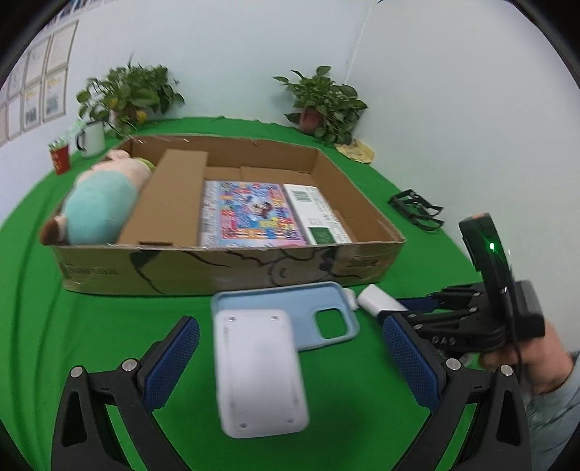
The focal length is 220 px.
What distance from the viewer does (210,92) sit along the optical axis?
84.3 cm

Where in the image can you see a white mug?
(91, 140)

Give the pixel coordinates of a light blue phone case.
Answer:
[290, 312]

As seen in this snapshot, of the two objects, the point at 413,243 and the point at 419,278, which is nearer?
the point at 419,278

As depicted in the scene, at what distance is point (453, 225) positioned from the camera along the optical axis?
1.705 feet

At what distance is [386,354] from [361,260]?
0.111 metres

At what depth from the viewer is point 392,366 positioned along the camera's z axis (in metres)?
0.204

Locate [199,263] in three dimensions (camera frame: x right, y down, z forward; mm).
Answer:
(-75, 11, 178)

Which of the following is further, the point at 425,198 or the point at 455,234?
the point at 425,198

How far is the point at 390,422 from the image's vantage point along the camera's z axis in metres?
0.152

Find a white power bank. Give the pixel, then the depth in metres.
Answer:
[259,369], 0.147 metres

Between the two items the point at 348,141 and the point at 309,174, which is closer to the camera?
the point at 309,174

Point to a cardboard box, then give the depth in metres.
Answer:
(224, 268), 0.191 metres

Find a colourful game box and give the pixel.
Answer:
(253, 214)

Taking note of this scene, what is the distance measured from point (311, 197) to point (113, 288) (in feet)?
0.985

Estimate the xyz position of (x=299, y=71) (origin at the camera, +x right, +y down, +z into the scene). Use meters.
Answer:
(0.051, -0.905, 0.862)

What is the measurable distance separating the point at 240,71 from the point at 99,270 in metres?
1.099

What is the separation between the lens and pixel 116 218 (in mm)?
167

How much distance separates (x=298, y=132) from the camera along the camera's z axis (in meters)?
0.971

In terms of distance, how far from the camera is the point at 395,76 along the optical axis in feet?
1.999

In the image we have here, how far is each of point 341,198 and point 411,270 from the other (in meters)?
0.181

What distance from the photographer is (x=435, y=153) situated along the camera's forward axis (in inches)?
21.42

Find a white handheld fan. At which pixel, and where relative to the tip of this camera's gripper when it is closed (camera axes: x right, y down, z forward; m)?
(380, 300), offset (0.106, 0.023, 0.109)
